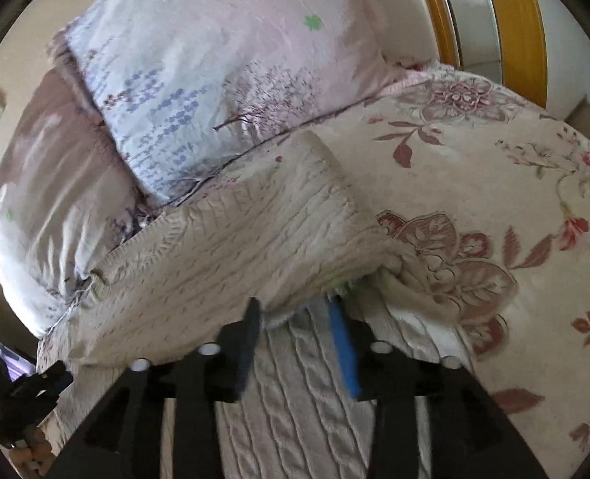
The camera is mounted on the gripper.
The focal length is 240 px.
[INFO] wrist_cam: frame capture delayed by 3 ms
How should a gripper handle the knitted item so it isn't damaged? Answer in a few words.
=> Grip gently, avoid snagging or stretching
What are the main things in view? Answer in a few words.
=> Pillows, knitted garment, floral bedding, black grippers
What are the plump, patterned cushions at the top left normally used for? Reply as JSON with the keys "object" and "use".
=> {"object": "pillow", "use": "supporting the head while resting or sleeping"}
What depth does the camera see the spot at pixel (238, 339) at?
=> 85 mm
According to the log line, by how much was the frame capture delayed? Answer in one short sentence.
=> The frame capture was delayed by 3 ms.
